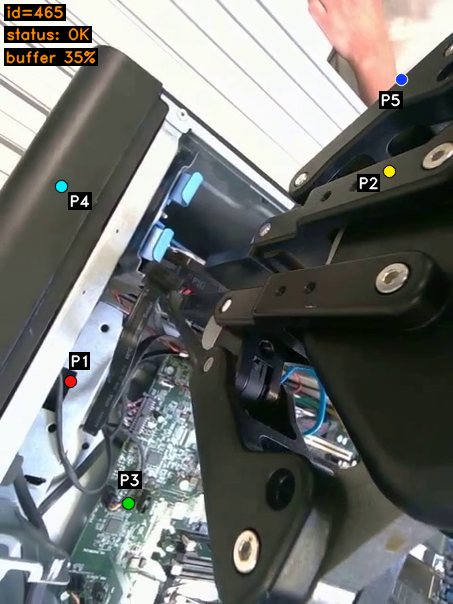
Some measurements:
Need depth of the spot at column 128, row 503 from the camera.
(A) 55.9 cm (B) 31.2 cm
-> B
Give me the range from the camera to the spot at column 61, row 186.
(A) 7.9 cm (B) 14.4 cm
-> B
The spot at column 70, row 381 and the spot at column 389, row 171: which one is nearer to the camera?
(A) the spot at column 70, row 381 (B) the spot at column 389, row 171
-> B
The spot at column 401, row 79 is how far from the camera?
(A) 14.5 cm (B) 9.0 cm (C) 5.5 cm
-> B
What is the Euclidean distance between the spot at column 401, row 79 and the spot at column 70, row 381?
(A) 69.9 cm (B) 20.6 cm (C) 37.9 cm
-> B
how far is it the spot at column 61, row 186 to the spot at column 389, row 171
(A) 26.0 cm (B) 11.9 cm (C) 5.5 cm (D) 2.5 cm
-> B
